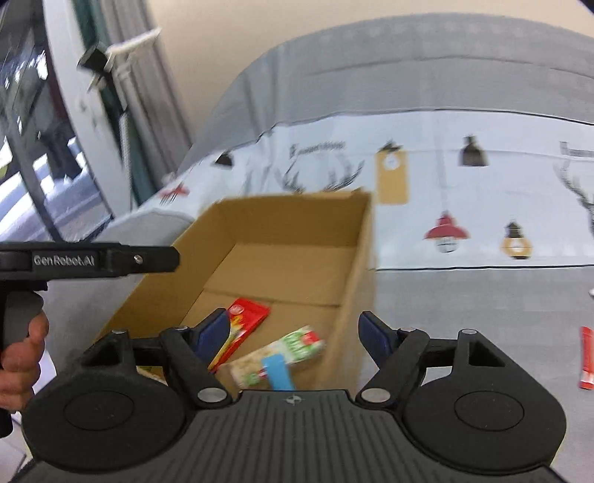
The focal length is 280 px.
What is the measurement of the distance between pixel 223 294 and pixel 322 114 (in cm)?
42.1

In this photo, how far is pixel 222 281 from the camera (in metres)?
0.465

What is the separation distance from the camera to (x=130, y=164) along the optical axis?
0.769 metres

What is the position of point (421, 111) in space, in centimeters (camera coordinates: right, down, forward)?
(25.2, -27.7, 46.8)

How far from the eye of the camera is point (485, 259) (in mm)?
385

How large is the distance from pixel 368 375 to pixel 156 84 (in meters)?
1.112

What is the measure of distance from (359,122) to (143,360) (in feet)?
1.847

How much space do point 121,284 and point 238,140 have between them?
1.561 ft

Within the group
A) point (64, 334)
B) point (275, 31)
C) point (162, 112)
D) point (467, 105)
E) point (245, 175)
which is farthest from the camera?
point (162, 112)

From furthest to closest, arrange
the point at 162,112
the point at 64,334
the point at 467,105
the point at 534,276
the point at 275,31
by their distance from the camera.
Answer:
the point at 162,112 → the point at 275,31 → the point at 467,105 → the point at 534,276 → the point at 64,334

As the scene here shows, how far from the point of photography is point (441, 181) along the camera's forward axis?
0.453m

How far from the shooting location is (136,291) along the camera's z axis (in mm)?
335

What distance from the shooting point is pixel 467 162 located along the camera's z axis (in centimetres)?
43.3

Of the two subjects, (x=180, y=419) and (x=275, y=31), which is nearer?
(x=180, y=419)

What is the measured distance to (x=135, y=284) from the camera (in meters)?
0.362

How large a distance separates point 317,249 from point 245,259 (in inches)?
5.20

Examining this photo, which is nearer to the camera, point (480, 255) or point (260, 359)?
point (260, 359)

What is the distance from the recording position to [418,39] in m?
0.437

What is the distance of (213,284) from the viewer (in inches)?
18.32

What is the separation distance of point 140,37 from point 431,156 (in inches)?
31.51

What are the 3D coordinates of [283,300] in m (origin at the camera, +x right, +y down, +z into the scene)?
(-0.019, 0.074, 0.403)

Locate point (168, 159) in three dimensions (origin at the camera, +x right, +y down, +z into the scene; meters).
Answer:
(-0.456, -0.322, 0.888)

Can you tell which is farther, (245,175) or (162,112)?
(162,112)
